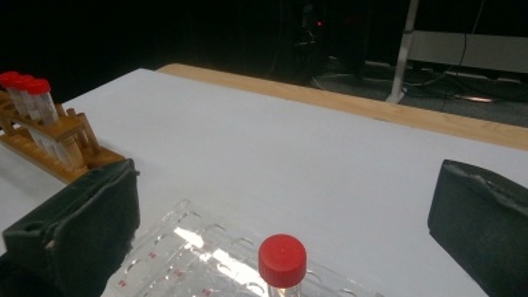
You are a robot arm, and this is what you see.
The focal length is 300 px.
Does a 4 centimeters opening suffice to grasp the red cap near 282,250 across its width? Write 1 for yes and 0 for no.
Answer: 1
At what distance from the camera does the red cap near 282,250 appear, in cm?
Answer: 12.9 centimeters
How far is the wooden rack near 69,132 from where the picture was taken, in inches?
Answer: 12.7 inches
